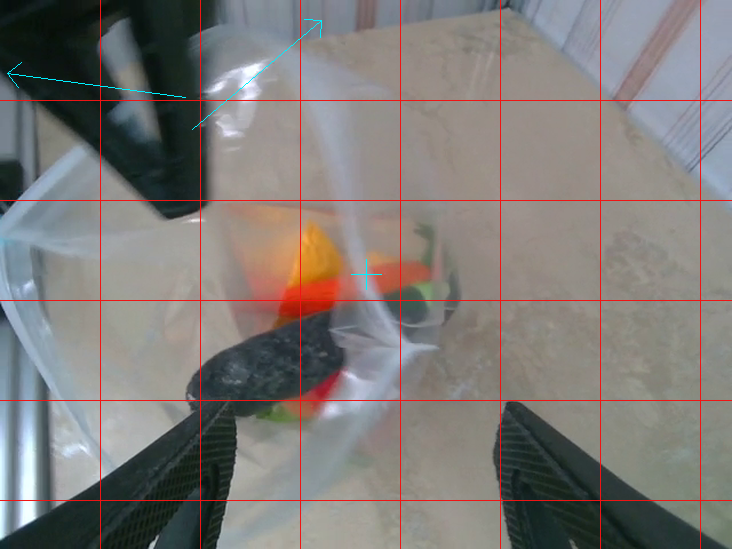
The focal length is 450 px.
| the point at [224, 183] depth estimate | 483 millimetres |
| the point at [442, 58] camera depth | 645 millimetres |
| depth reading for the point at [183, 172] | 130 millimetres |
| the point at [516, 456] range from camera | 84 millimetres |
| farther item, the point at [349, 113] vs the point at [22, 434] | The point at [349, 113] |
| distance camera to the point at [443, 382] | 377 millimetres |
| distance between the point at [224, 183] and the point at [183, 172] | 372 millimetres |
